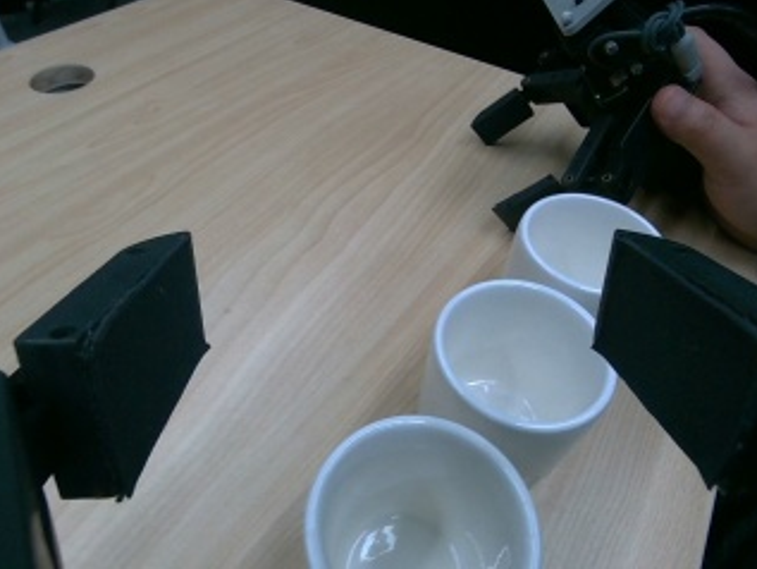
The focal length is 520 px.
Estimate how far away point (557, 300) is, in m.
0.194
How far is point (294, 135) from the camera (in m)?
0.384
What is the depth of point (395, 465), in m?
0.168
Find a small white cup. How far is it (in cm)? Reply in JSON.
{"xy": [421, 503], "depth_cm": 18.3}
